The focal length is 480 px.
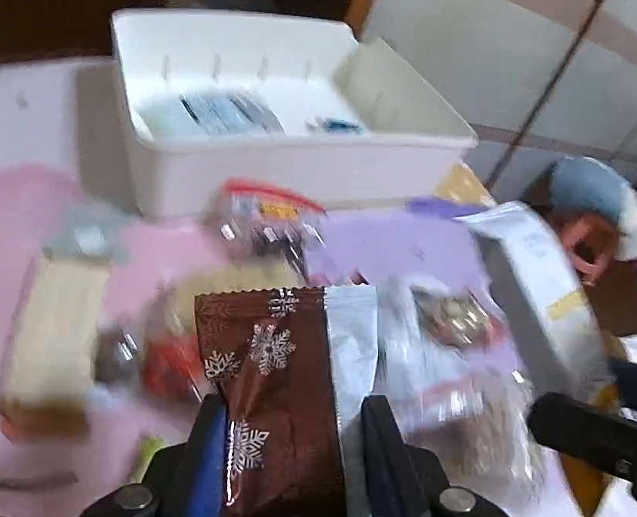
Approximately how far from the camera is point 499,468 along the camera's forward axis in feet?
0.852

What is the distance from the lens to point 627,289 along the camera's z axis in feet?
6.038

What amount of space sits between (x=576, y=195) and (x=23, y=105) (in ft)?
5.474

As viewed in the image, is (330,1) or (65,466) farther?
(330,1)

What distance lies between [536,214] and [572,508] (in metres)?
1.812

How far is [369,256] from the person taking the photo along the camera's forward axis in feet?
1.334

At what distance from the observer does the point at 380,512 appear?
0.084 meters

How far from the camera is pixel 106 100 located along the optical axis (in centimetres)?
45.1

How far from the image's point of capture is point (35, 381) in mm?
238

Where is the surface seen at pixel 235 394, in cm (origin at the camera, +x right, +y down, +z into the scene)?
(-2.1, 3.4, 11.4)

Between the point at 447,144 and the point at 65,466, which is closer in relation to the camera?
the point at 65,466

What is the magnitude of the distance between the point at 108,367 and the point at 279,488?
0.209m

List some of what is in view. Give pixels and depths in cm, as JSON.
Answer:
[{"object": "brown snowflake-print snack packet", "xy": [272, 424], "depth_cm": 11.0}, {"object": "thin silver-white packet", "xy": [353, 355], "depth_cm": 12.3}, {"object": "white bin", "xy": [291, 155], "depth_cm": 35.3}]

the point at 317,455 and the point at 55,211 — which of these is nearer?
the point at 317,455

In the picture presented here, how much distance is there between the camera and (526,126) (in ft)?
4.839

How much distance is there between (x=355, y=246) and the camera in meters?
0.408

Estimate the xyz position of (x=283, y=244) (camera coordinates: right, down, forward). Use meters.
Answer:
(-0.025, -0.011, 0.348)

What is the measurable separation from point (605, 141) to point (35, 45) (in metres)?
2.200
